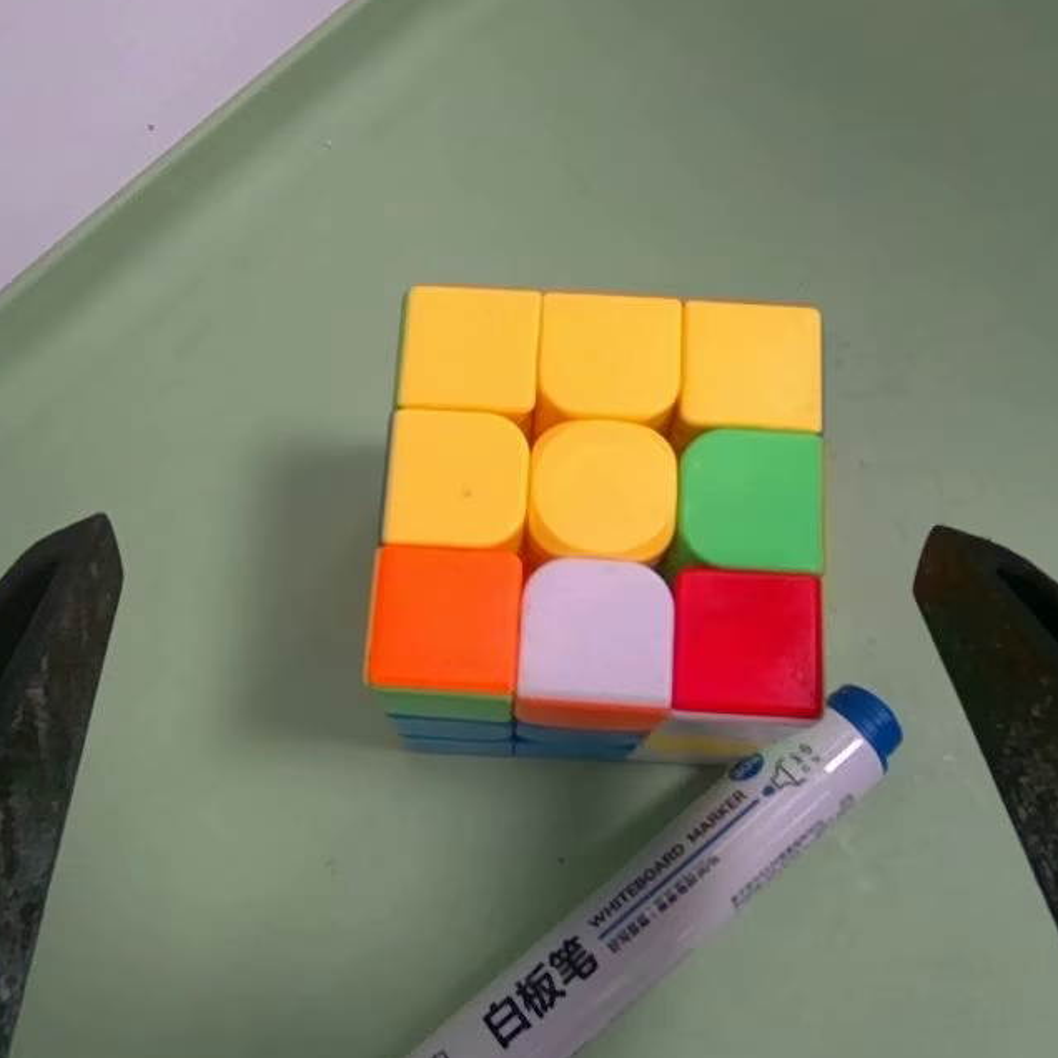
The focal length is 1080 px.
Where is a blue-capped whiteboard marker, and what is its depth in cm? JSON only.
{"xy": [611, 947], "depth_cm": 15.8}
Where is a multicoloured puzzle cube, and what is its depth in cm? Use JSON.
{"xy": [598, 506], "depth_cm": 13.5}
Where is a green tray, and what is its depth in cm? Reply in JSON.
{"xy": [1038, 240], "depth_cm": 20.3}
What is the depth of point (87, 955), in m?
0.177
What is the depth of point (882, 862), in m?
0.174
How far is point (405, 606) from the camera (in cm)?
13.2
